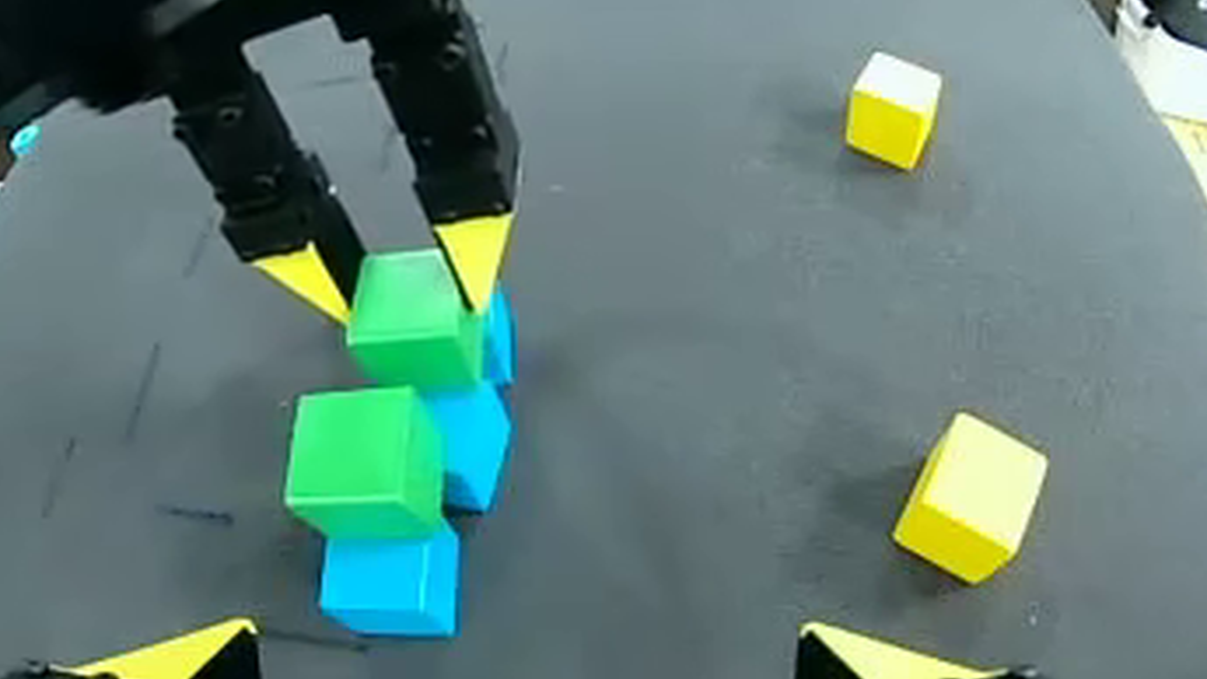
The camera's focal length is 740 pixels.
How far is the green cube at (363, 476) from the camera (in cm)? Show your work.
Actual size ≈ 3.6 cm
Endpoints: (363, 390), (363, 537)
Size in pixels = 537 - 390 = 147 px
Depth = focal length · actual size / size in pixels = 740 · 3.6 / 147 = 18.1 cm
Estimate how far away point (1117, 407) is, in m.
0.190
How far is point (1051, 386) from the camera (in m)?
0.200
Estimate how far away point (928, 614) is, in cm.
17.5
